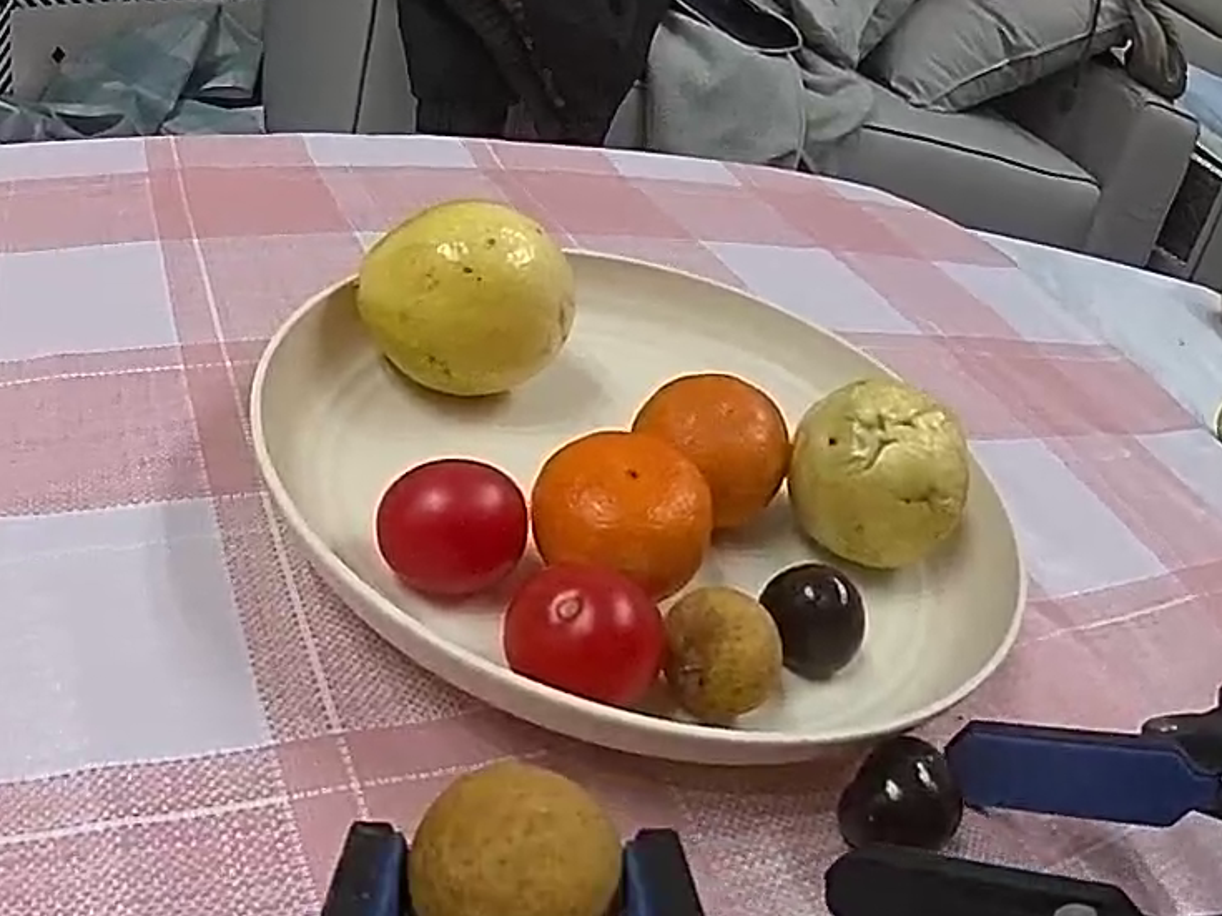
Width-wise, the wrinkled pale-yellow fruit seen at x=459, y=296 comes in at 52 mm.
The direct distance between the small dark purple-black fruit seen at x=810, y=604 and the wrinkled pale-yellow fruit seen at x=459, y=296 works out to 111 mm.
